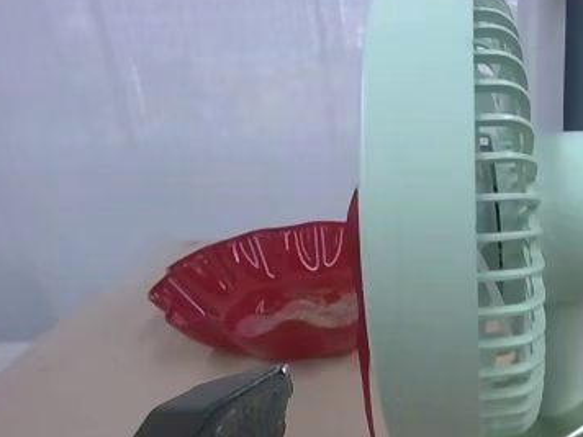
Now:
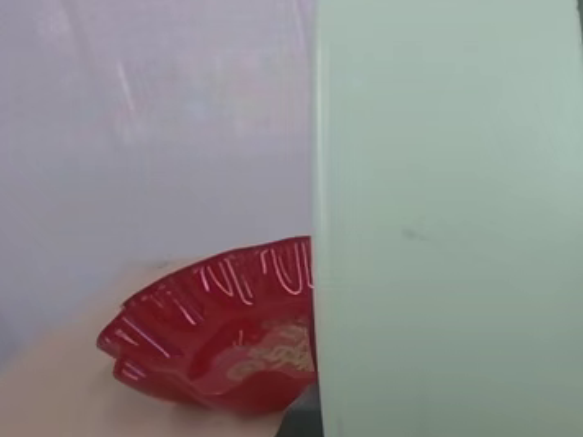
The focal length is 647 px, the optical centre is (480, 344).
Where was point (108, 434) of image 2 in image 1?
[157, 371]
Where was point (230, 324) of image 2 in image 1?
[255, 293]
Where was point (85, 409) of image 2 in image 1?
[135, 352]
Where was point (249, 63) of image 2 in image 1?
[277, 68]
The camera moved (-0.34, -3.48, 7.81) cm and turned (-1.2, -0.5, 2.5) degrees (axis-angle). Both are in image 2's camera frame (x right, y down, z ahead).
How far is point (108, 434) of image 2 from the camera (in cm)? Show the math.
Same point in image 1: (157, 371)
Lens distortion: small
Corrected for the turn = (157, 371) rotated by (1.2, 0.5, -2.5) degrees = (165, 371)
Shift in y = 371 - 434 = -63 px
Pixels from centre = 371 - 344 = 27 px
Depth = (focal length * move down - pixels from centre * move ahead) / shift = (647 * (-3.48) - 27 * 7.81) / (-63) = (-2251.56 - 210.87) / (-63) = -2462.43 / (-63) = 39.1 cm
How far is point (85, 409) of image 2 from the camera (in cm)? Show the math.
Same point in image 1: (135, 352)
Lens distortion: small
Corrected for the turn = (135, 352) rotated by (1.2, 0.5, -2.5) degrees = (143, 353)
Shift in x = 143 - 85 = 58 px
Pixels from centre = 143 - 480 = -337 px
Depth = (focal length * move right - pixels from centre * move ahead) / shift = (647 * (-0.34) - (-337) * 7.81) / 58 = (-219.98 - (-2631.97)) / 58 = 2411.99 / 58 = 41.6 cm
